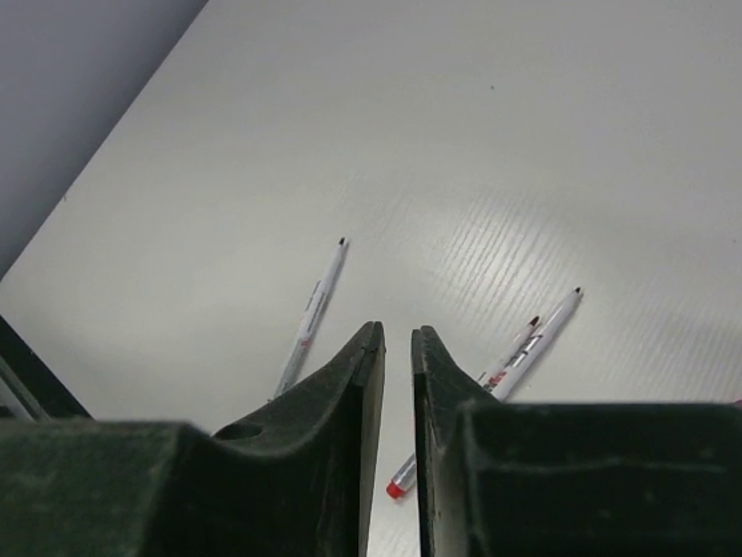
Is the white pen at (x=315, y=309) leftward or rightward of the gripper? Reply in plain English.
For alignment with the white pen at (x=315, y=309), the direction of travel is left.
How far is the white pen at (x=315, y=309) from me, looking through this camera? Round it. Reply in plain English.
The camera sees the white pen at (x=315, y=309) at a depth of 38 centimetres.
